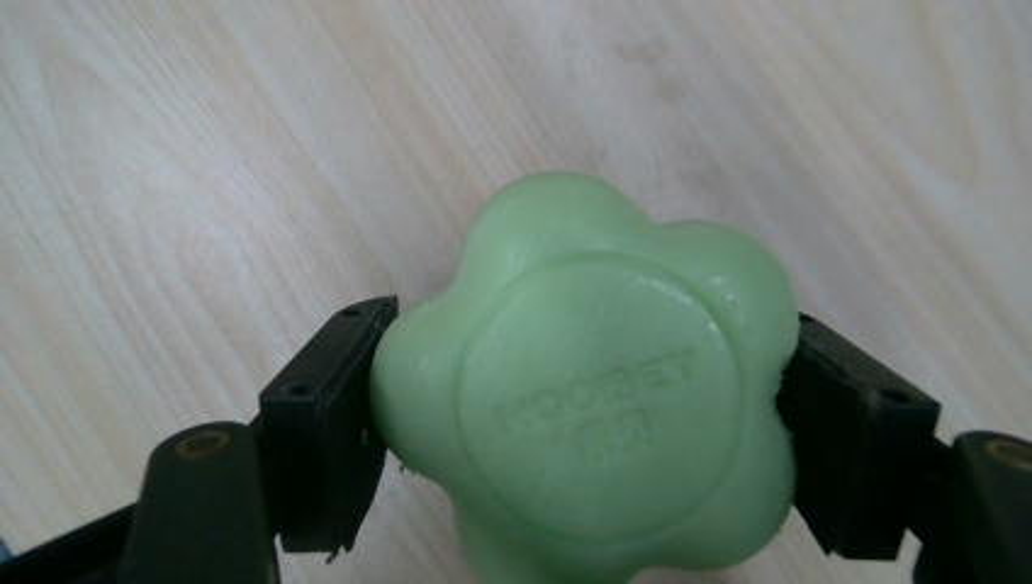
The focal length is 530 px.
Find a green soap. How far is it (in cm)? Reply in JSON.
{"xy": [578, 378], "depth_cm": 6.8}
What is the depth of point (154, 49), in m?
0.121
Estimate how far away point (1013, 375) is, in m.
0.130
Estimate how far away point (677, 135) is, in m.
0.127
